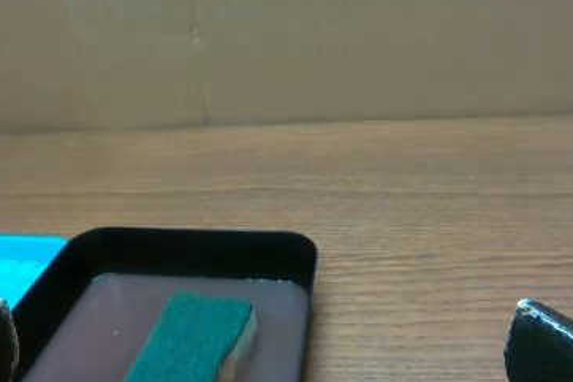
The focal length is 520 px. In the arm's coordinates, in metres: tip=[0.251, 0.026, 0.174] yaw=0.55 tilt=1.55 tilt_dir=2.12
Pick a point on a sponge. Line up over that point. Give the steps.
Sponge: at (179, 360)
Where the gripper would land: below the image
Error right in the image ≈ -0.060 m
Error up in the image ≈ 0.132 m
Image right, in the arm's axes = (cos(yaw), sin(yaw)) = (cos(0.55), sin(0.55)) = (0.853, 0.523)
Image up, in the arm's axes = (-sin(yaw), cos(yaw)) = (-0.523, 0.853)
Move = error right × image right + error up × image up = -0.060 × (0.853, 0.523) + 0.132 × (-0.523, 0.853) = (-0.120, 0.081) m
New position = tip + move = (0.251, 0.026) + (-0.120, 0.081) = (0.131, 0.107) m
Length of the move = √((-0.120)² + 0.081²) = 0.145 m
Already lined up (within 0.02 m)? 0.145 ≥ 0.02, so no
